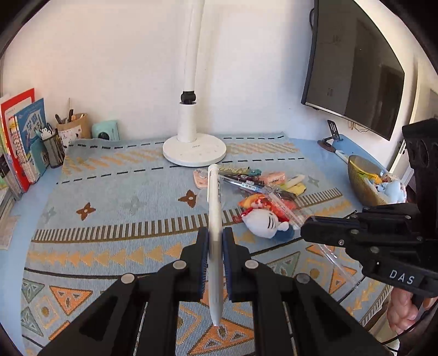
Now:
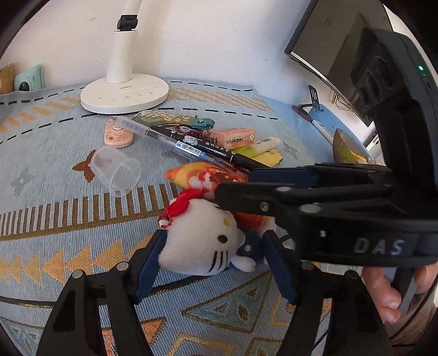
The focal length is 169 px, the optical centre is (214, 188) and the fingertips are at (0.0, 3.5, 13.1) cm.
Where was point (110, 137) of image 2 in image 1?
[200, 182]
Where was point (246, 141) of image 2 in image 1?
[280, 180]
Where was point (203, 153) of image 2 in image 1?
[257, 189]
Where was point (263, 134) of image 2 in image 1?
[294, 173]
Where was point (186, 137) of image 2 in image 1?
[247, 181]
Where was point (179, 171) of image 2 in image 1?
[245, 201]
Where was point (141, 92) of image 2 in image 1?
[208, 150]
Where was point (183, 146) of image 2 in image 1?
[245, 186]
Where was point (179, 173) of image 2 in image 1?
[245, 202]
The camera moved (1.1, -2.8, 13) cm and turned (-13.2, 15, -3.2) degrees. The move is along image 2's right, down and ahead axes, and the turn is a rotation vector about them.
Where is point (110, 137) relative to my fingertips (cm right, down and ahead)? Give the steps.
Match in image 1: (200, 182)
Lens distortion: too large to triangulate
Depth by eye ≈ 15.3 cm
Right of the camera ≈ -11.4 cm
Down from the camera ≈ -5.6 cm
From the fingertips = (right, down, depth) - fingertips = (-11.4, -5.6, 15.3) - (0.0, 3.5, 13.1) = (-11.4, -9.1, 2.2) cm
Would the fingertips close on that exact spot? no
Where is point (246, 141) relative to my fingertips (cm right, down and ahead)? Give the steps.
Match in image 1: (280, 180)
Lens distortion: too large to triangulate
Depth by eye ≈ 19.4 cm
Right of the camera ≈ 3.8 cm
Down from the camera ≈ -5.7 cm
From the fingertips = (right, down, depth) - fingertips = (3.8, -5.7, 19.4) - (0.0, 3.5, 13.1) = (3.8, -9.2, 6.3) cm
Would the fingertips close on that exact spot? no
